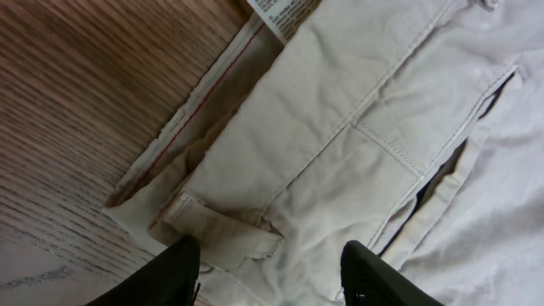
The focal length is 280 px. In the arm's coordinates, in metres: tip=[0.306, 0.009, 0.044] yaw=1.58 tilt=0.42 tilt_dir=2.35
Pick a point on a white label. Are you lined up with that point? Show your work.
White label: pixel (282, 13)
Going straight down, the gripper lands at: (258, 232)
Offset right in the image ≈ 0.011 m
Offset up in the image ≈ 0.085 m
Image right, in the arm's axes = (cos(yaw), sin(yaw)) = (cos(1.58), sin(1.58)) = (-0.009, 1.000)
Image up, in the arm's axes = (-sin(yaw), cos(yaw)) = (-1.000, -0.009)
Move = offset right × image right + offset up × image up = 0.011 × (-0.009, 1.000) + 0.085 × (-1.000, -0.009) = (-0.085, 0.010) m
Goal = tip + move = (0.306, 0.009) + (-0.085, 0.010) = (0.221, 0.019) m
Distance to move = √((-0.085)² + 0.010²) = 0.086 m
Lined up (within 0.02 m)? 0.086 ≥ 0.02, so no
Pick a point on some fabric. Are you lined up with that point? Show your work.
Fabric: pixel (361, 110)
Going straight down, the gripper lands at: (258, 232)
Offset right in the image ≈ 0.037 m
Offset up in the image ≈ 0.049 m
Image right, in the arm's axes = (cos(yaw), sin(yaw)) = (cos(1.58), sin(1.58)) = (-0.009, 1.000)
Image up, in the arm's axes = (-sin(yaw), cos(yaw)) = (-1.000, -0.009)
Move = offset right × image right + offset up × image up = 0.037 × (-0.009, 1.000) + 0.049 × (-1.000, -0.009) = (-0.049, 0.037) m
Goal = tip + move = (0.306, 0.009) + (-0.049, 0.037) = (0.257, 0.046) m
Distance to move = √((-0.049)² + 0.037²) = 0.061 m
Lined up (within 0.02 m)? 0.061 ≥ 0.02, so no
